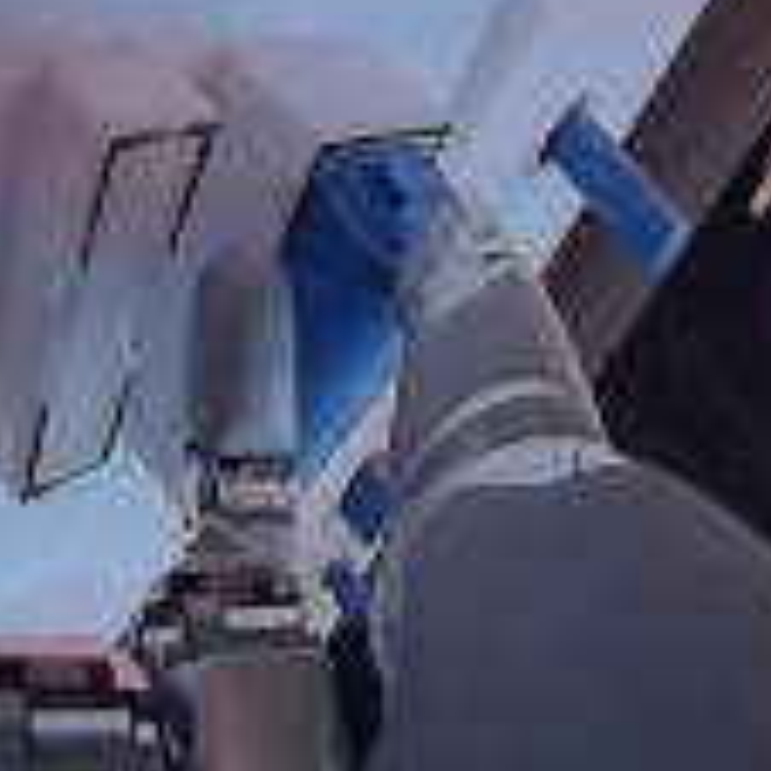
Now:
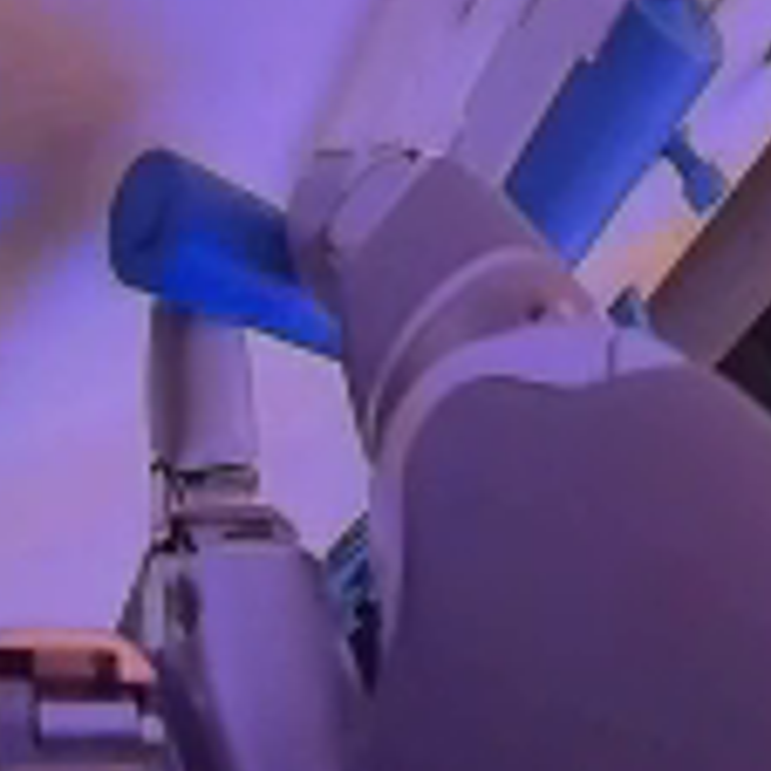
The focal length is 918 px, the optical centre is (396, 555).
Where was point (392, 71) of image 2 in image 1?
[27, 331]
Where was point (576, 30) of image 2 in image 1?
[249, 231]
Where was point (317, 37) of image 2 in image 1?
out of view
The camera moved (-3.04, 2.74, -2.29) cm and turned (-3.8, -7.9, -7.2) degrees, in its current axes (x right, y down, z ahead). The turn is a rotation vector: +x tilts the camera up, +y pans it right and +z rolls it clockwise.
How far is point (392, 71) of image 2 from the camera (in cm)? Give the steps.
In image 1: (27, 331)
Lens distortion: too large to triangulate
Estimated depth ≈ 15.0 cm
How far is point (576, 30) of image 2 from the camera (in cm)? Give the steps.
In image 1: (249, 231)
Lens distortion: too large to triangulate
Estimated depth ≈ 15.3 cm
